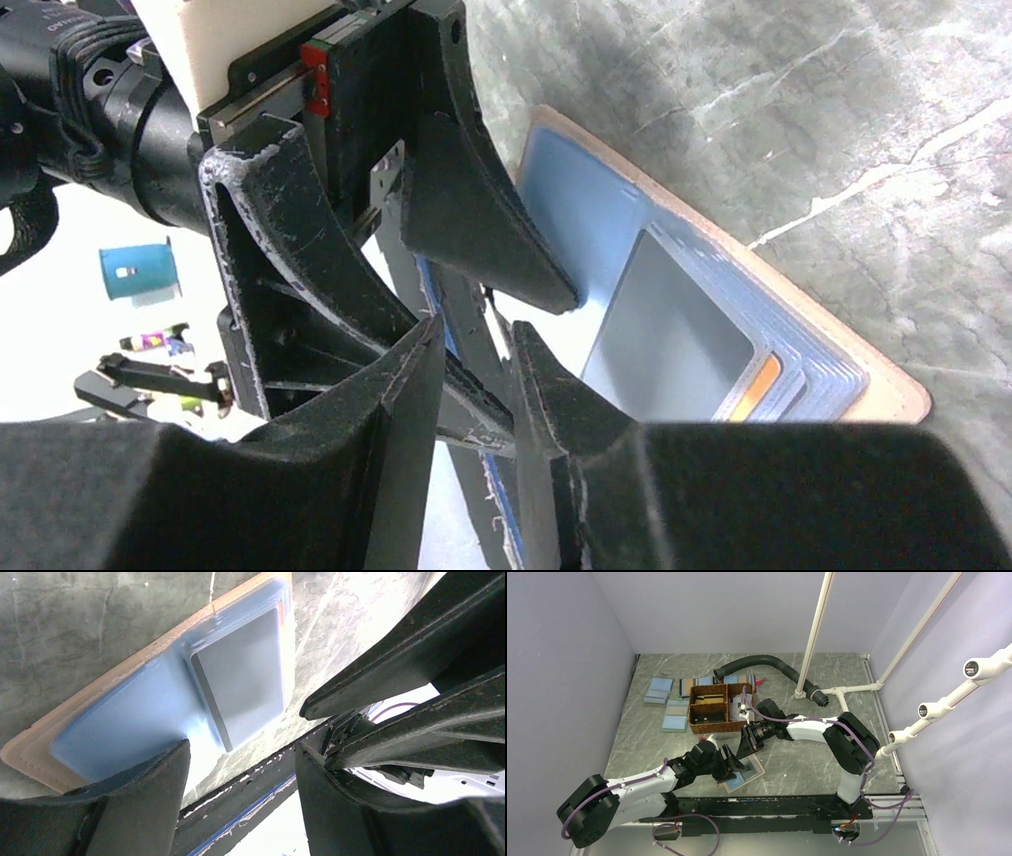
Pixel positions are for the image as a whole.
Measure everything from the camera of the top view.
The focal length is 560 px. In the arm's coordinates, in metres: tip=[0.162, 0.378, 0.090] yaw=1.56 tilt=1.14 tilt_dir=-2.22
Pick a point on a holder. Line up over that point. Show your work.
Holder: at (583, 200)
Spot straight below the gripper: (647, 289)
Gap right in the picture ≈ -0.040 m
Gap up in the picture ≈ 0.023 m
Picture right, in the arm's axes = (cos(yaw), sin(yaw)) = (cos(1.56), sin(1.56)) = (0.011, 1.000)
Picture up, in the arm's axes = (-sin(yaw), cos(yaw)) = (-1.000, 0.011)
Move = gap right × picture right + gap up × picture up = -0.040 × (0.011, 1.000) + 0.023 × (-1.000, 0.011) = (-0.023, -0.040) m
Goal = tip + move = (0.162, 0.378) + (-0.023, -0.040) = (0.139, 0.338) m
Length of the move = √((-0.023)² + (-0.040)²) = 0.046 m
Lined up already (within 0.02 m)? 0.046 ≥ 0.02, so no
